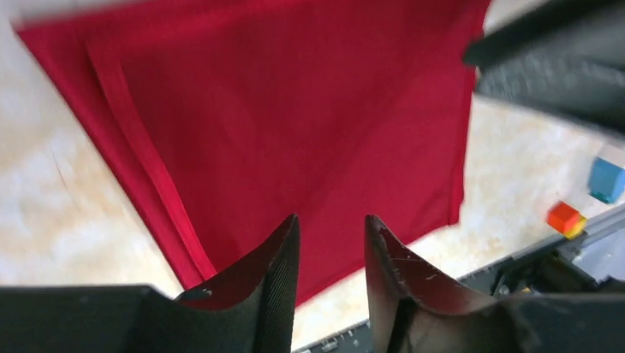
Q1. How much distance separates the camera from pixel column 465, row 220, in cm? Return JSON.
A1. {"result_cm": 36.4}

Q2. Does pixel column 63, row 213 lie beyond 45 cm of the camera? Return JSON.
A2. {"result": false}

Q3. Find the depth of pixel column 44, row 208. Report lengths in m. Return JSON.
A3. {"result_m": 0.176}

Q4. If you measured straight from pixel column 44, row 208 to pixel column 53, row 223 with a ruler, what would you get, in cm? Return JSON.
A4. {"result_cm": 0.9}

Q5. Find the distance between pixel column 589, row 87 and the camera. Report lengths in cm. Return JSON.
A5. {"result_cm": 14.5}

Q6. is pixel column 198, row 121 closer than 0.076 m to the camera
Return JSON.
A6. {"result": false}

